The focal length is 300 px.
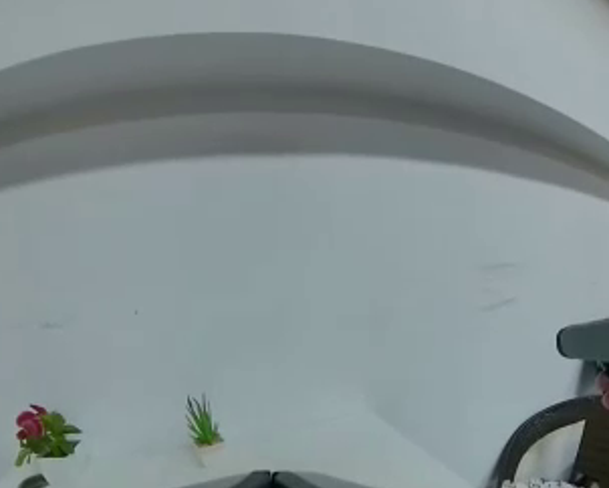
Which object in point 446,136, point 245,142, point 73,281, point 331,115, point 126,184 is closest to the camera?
point 73,281

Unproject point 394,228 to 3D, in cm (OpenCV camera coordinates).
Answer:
(20.7, -3.9, 71.2)

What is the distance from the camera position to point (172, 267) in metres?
0.547

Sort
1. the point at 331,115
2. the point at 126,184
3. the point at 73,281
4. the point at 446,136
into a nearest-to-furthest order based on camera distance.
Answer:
the point at 73,281 → the point at 126,184 → the point at 331,115 → the point at 446,136

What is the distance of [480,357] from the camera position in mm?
747

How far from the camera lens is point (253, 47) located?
531mm

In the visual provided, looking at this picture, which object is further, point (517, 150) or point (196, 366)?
point (517, 150)

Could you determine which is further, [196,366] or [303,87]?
[303,87]

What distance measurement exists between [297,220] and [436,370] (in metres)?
0.500

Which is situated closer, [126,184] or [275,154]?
[126,184]

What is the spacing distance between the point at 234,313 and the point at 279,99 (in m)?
0.474

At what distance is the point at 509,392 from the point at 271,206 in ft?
2.874

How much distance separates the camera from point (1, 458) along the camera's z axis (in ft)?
1.143

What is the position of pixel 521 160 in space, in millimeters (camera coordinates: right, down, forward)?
(704, -304, 928)

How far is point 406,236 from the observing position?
2.361ft

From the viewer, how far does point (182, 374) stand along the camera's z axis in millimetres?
514

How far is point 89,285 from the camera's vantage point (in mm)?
492

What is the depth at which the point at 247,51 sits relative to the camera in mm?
540

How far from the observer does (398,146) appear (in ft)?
2.485

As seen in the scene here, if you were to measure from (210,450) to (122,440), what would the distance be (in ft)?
0.679

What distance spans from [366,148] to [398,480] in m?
0.679

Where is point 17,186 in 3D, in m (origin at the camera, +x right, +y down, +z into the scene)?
(-0.564, -0.154, 0.477)

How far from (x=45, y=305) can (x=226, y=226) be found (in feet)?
1.279
